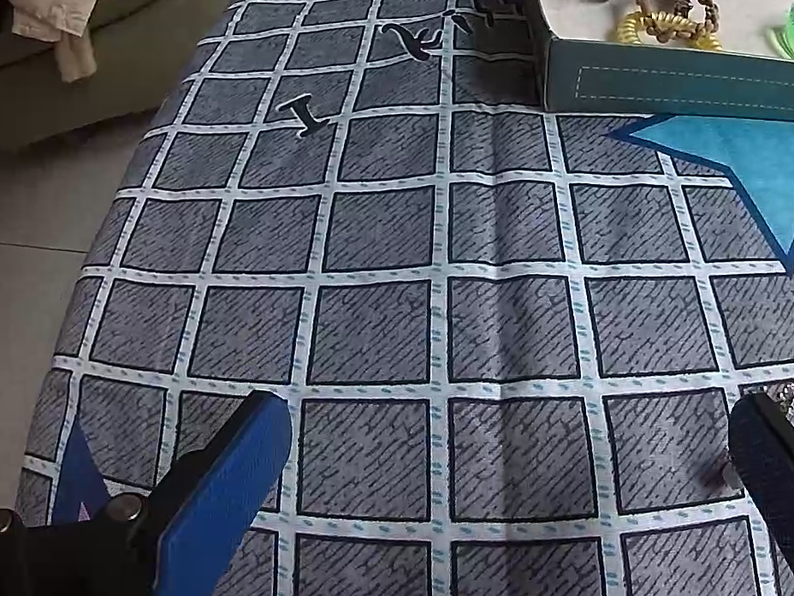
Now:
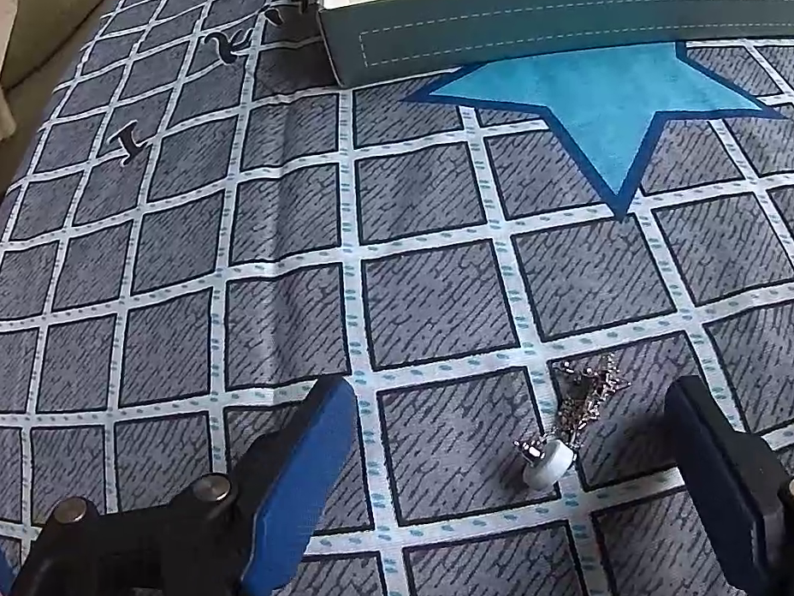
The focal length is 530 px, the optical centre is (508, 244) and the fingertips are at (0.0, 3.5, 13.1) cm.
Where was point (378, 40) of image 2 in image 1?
[593, 76]
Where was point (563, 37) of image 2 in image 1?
[741, 105]
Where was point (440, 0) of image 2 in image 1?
[649, 53]
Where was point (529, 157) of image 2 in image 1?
[719, 210]
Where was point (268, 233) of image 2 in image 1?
[487, 237]
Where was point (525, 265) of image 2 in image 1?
[721, 303]
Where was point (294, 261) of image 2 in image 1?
[520, 268]
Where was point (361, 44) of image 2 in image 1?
[579, 77]
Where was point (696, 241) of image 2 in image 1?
out of view
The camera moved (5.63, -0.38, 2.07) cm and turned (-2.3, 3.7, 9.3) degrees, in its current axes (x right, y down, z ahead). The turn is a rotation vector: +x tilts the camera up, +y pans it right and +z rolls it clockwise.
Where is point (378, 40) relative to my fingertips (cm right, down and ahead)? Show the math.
Match in image 1: (593, 76)
Lens distortion: too large to triangulate
Depth by eye: about 17.7 cm
Right of the camera: about -4.7 cm
Down from the camera: about -7.4 cm
Offset = (right, down, depth) - fingertips = (-4.7, -7.4, 17.7) - (0.0, 3.5, 13.1) = (-4.7, -10.9, 4.6) cm
Is that point where the fingertips would close? no
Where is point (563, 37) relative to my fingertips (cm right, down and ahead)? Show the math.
Match in image 1: (741, 105)
Lens distortion: too large to triangulate
Depth by eye: about 19.4 cm
Right of the camera: about 2.1 cm
Down from the camera: about -8.1 cm
Offset = (right, down, depth) - fingertips = (2.1, -8.1, 19.4) - (0.0, 3.5, 13.1) = (2.1, -11.6, 6.3) cm
Is that point where the fingertips would close? no
